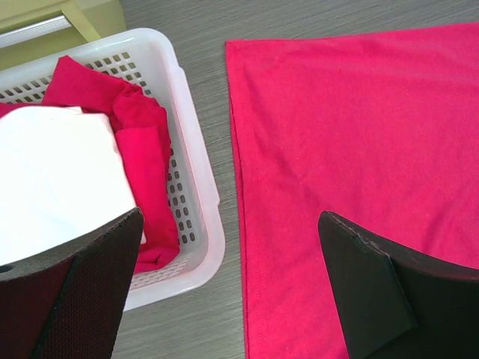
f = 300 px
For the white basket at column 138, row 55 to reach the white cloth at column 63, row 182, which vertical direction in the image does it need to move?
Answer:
down
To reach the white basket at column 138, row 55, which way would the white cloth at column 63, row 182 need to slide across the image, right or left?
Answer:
right
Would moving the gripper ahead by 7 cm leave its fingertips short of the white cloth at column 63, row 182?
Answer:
yes
